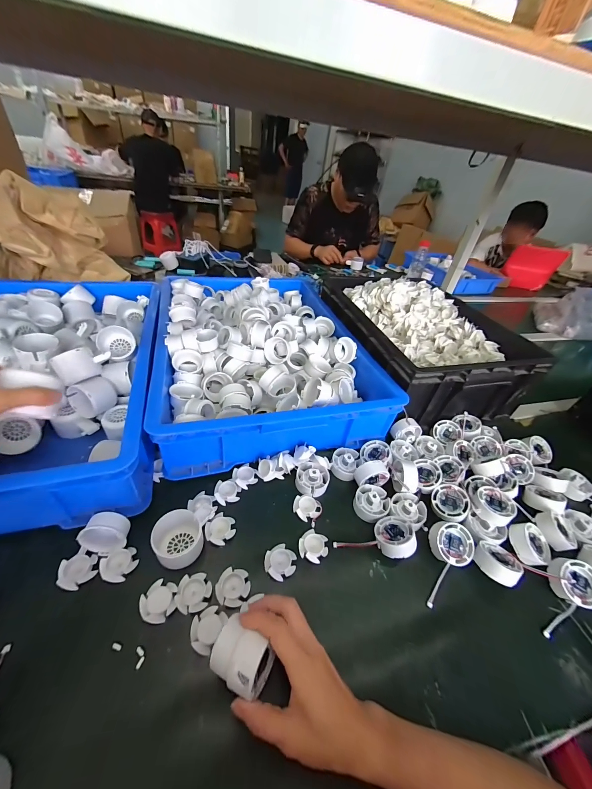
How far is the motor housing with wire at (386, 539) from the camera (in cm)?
40.7
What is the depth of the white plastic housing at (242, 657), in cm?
27.4
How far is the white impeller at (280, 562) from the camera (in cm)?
38.9
